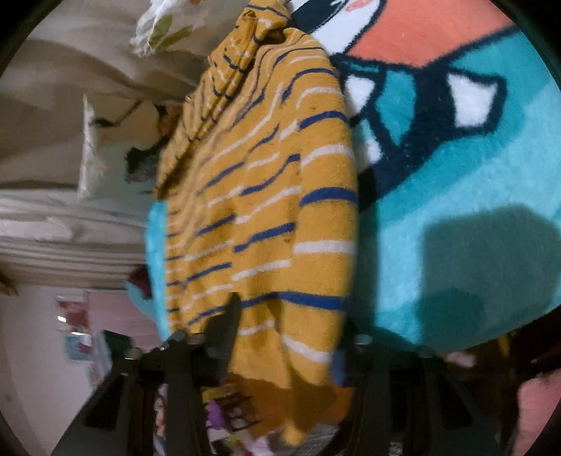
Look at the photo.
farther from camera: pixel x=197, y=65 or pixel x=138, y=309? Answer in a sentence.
That would be pixel x=138, y=309.
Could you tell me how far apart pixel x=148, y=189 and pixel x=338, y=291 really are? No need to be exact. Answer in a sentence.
That's roughly 721 mm.
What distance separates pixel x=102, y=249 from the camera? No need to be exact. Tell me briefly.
Estimated at 828 mm.
